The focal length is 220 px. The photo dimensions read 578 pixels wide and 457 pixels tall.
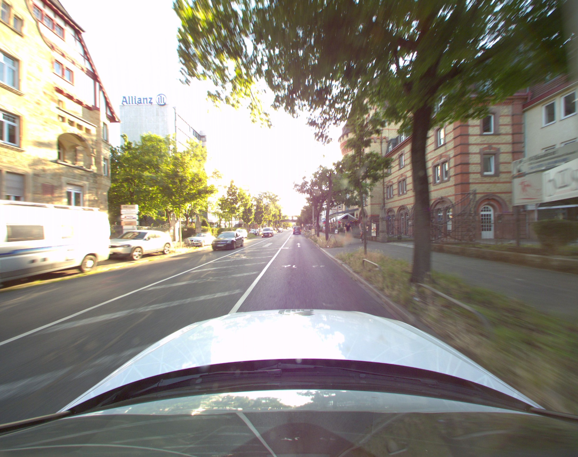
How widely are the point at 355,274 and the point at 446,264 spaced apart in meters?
3.20

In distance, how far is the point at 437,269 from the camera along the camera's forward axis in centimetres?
581

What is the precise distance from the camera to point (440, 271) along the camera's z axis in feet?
18.5

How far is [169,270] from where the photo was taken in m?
8.20

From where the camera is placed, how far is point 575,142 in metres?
6.41

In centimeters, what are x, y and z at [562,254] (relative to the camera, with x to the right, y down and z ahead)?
(755, 76, 605)

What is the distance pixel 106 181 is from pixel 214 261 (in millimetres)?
19680

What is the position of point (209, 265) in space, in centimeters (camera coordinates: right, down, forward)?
(-351, 157, 906)

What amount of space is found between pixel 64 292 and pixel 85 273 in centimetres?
343

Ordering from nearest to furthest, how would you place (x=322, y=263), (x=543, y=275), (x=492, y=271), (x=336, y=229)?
(x=543, y=275), (x=492, y=271), (x=322, y=263), (x=336, y=229)

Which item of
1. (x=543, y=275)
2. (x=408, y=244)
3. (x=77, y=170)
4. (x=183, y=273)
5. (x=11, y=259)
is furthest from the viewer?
(x=77, y=170)

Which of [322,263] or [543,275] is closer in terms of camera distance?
[543,275]

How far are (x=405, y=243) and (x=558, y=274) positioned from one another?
10.3m

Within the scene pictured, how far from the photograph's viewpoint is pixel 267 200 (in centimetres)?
7046

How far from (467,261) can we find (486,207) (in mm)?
15859

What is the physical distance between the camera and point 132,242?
11.4 meters

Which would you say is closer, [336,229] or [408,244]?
[408,244]

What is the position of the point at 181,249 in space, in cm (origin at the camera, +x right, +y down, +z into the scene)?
(-839, 165, 1627)

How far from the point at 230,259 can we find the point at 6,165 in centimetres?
1500

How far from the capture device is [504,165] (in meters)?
16.6

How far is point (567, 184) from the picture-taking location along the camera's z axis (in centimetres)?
602

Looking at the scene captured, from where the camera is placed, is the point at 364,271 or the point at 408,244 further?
the point at 408,244

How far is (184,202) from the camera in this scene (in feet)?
54.6
